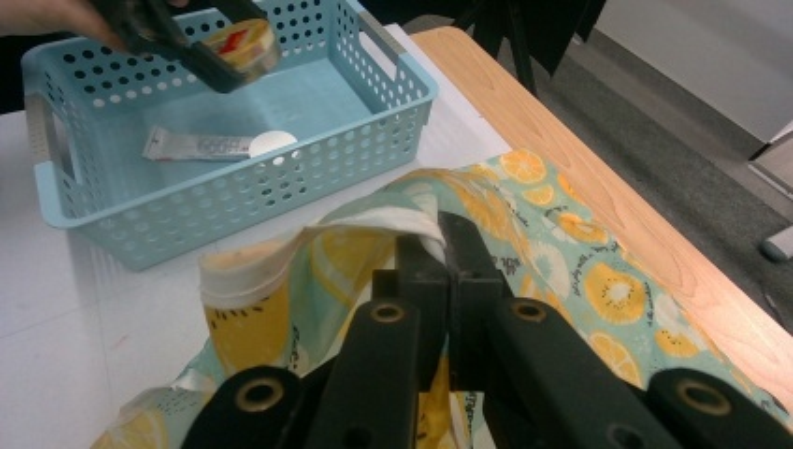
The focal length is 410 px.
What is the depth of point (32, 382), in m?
0.27
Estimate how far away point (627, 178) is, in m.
1.27
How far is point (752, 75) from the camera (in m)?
1.25
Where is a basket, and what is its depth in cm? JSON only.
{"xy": [348, 90], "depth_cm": 45.6}
